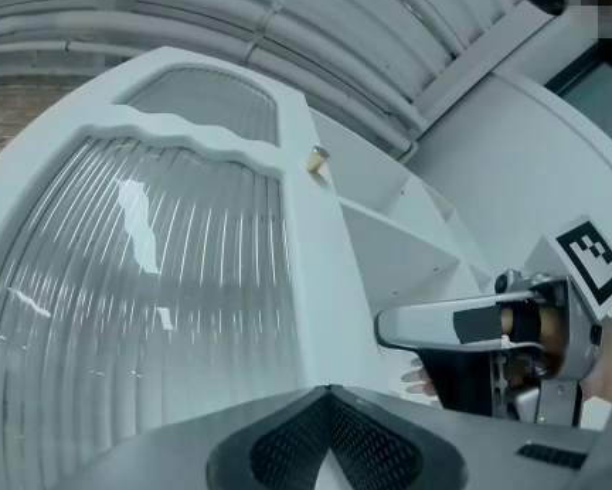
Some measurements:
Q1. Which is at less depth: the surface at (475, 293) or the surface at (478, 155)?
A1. surface at (475, 293)

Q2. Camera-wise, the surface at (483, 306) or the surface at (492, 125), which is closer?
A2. surface at (483, 306)

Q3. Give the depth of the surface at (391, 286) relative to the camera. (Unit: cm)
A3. 46.3

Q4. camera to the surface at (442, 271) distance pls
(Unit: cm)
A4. 43.6

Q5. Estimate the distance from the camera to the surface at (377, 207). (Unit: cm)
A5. 67.1

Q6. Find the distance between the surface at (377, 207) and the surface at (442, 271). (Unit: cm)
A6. 30.7

